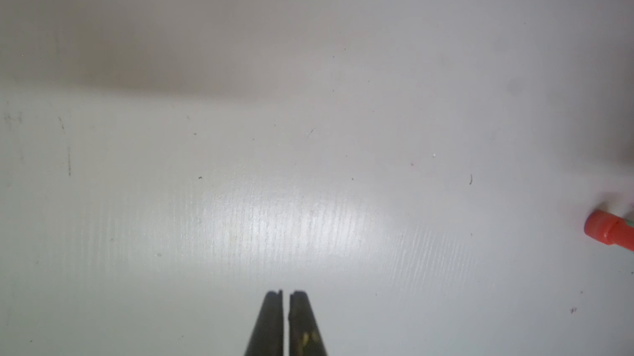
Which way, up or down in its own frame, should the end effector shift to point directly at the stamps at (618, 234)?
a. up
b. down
b
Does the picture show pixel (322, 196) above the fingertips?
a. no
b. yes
b
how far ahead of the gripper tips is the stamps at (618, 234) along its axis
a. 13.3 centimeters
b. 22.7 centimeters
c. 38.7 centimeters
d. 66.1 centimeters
a
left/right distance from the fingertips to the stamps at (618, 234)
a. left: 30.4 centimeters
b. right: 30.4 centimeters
b
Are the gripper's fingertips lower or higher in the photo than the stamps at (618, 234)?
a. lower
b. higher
a
